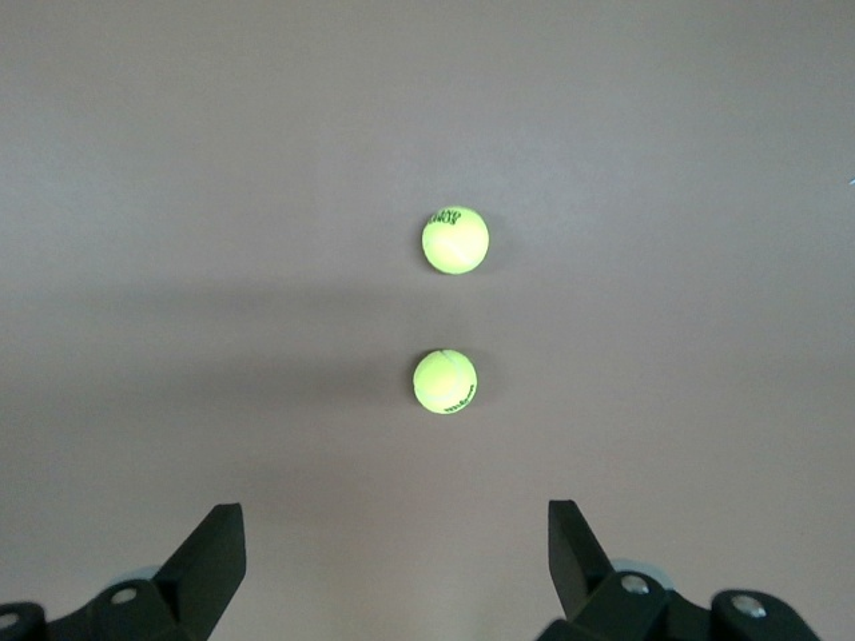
> gripper pushed 300 mm where it points... still short of the yellow-green tennis ball at pixel [444, 379]? Write 1 for yes and 0 for no.
1
> How much do the fingers need to go left or right to get in line with the yellow-green tennis ball at pixel [444, 379]?
right by 28 mm
